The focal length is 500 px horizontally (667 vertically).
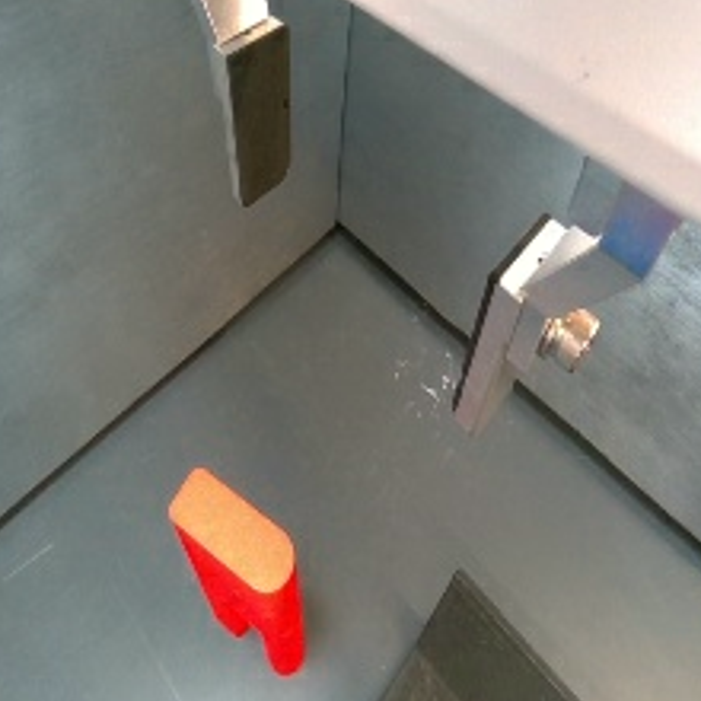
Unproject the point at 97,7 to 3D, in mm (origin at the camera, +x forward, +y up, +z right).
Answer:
(307, 160, -158)

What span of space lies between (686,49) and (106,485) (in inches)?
12.62

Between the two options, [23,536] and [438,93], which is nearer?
[23,536]

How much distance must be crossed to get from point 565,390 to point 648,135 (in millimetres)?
285

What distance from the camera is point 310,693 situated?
0.25 metres

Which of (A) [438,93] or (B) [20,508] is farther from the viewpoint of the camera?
(A) [438,93]

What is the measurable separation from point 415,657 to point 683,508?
172mm

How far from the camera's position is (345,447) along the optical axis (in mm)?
323

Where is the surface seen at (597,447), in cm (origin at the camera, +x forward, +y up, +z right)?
(31.9, -4.6, 15.5)

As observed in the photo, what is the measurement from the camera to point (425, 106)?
369 mm

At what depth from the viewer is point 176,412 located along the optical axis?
1.082ft

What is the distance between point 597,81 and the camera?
6.7 cm

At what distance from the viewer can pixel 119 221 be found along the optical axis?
31.6 centimetres

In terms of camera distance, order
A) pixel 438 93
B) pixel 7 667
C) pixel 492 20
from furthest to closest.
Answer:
pixel 438 93
pixel 7 667
pixel 492 20

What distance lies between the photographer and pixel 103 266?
1.021 feet

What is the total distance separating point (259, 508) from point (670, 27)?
274 millimetres

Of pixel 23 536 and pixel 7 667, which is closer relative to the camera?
pixel 7 667

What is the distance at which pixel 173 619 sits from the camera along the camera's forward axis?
0.874 feet

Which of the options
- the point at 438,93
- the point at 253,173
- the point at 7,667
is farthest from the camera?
the point at 438,93

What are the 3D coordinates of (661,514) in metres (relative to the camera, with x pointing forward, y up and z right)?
(0.309, -0.075, 0.190)

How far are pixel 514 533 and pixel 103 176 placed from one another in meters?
0.30

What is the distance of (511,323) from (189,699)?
22.7 cm

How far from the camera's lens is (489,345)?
0.12 metres
